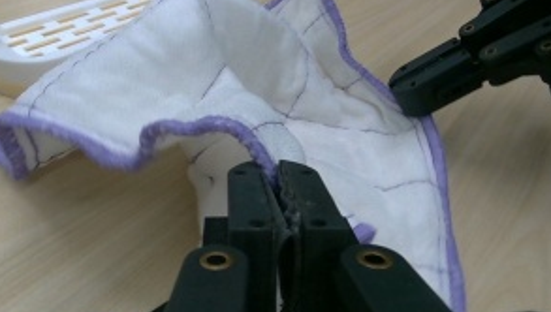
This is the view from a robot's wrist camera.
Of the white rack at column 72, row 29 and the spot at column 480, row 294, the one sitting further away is the white rack at column 72, row 29.
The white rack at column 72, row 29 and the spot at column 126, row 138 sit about 151 mm from each other.
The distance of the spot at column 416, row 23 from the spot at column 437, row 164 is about 196 mm.
